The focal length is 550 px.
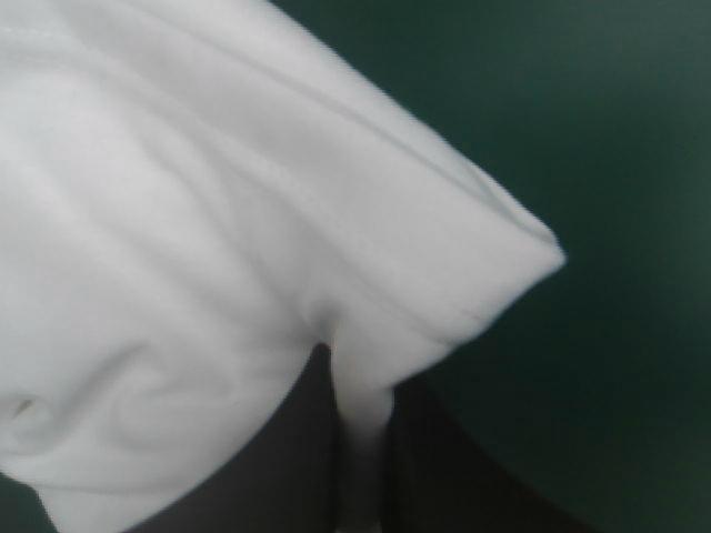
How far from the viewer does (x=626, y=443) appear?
0.115 m

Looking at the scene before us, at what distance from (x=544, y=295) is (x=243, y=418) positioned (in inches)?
3.03

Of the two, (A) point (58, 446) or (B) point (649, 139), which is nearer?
(B) point (649, 139)

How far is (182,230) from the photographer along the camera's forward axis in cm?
13.0

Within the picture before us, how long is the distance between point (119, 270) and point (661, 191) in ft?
0.394

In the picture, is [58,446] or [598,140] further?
[58,446]

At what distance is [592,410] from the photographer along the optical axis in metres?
0.116

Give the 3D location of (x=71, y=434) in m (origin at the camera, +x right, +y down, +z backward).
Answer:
(-0.075, 0.051, -0.146)

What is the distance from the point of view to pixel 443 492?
0.222ft

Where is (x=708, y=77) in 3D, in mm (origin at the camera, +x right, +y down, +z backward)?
(63, -29, -98)

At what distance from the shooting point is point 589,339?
4.48 inches

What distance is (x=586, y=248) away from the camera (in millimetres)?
111

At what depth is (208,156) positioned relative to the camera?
12.6 centimetres

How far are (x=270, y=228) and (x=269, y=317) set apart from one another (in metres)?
0.022

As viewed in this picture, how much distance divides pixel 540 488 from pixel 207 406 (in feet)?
0.263

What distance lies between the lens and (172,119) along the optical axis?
0.418 feet

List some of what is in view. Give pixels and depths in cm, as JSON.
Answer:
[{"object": "T-shirt", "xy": [222, 222], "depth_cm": 12.8}]
